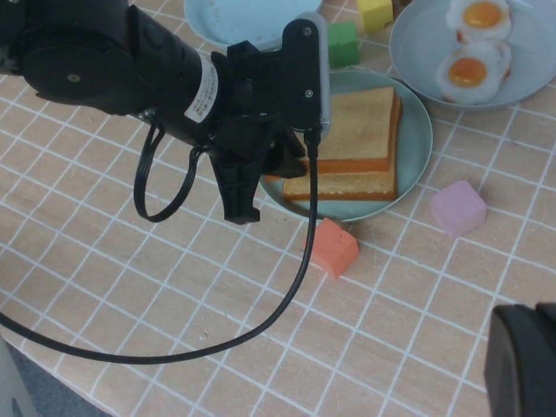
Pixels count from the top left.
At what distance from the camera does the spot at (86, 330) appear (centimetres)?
52.7
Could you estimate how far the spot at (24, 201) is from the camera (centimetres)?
62.9
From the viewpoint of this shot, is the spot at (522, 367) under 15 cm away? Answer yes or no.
Yes.
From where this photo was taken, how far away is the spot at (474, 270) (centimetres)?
45.7
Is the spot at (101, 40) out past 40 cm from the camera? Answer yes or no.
No.
